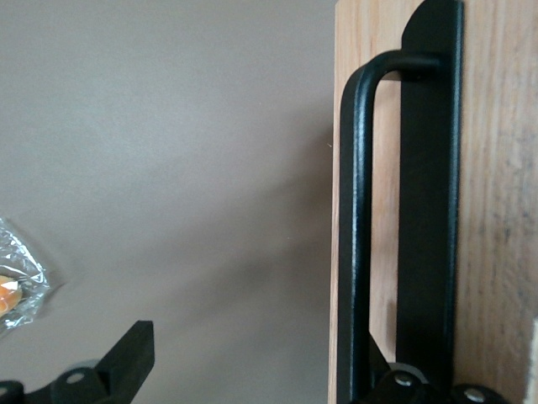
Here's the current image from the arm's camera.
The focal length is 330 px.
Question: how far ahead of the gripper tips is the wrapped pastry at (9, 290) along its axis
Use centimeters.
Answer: 12.4cm.

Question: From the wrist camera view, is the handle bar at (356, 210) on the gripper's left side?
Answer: No.

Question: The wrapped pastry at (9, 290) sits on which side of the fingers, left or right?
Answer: Left.

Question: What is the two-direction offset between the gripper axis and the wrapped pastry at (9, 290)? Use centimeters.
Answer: Left 22.3cm / down 4.4cm.

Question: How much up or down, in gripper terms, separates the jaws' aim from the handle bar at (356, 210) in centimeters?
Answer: Up 6.1cm.

